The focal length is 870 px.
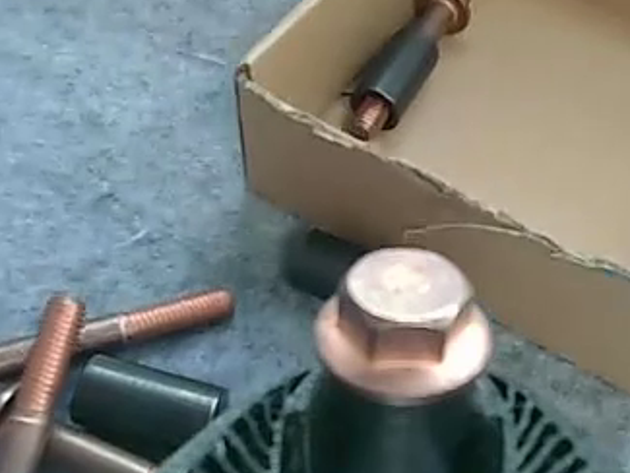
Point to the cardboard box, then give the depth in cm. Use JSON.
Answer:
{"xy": [446, 229], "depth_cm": 23.4}

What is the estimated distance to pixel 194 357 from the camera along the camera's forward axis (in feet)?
0.82

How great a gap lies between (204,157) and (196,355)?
71 mm

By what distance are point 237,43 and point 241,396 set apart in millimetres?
138

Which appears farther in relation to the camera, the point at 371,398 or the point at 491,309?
the point at 491,309

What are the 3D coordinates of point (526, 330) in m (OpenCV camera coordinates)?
(0.061, 0.028, 0.251)

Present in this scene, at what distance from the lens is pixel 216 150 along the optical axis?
29.3cm

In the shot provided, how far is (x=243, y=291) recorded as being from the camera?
262mm

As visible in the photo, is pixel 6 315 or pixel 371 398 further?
pixel 6 315

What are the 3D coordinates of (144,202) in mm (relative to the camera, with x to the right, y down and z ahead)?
(-51, -10, 279)

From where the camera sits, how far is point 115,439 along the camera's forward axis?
0.757 ft

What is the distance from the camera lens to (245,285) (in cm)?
26.4

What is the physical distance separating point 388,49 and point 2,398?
0.16 meters

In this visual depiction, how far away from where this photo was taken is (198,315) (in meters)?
0.25

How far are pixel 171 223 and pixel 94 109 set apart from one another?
2.10 inches

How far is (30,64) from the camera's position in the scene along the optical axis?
0.31 meters

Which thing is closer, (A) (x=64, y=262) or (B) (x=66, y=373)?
(B) (x=66, y=373)

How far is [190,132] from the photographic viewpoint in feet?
0.97
